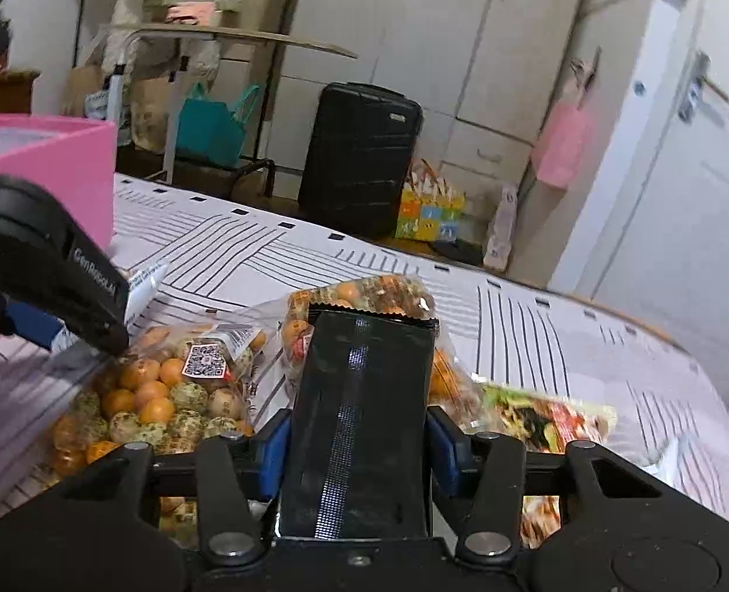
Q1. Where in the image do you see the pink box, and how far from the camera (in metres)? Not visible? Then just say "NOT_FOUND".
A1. <56, 172>, 0.22 m

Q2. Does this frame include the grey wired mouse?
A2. no

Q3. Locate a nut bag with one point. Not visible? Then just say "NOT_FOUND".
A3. <167, 388>

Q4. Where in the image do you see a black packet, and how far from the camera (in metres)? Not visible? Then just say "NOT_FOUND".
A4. <365, 400>, 0.14 m

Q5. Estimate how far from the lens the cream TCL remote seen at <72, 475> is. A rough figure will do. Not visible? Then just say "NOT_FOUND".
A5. NOT_FOUND

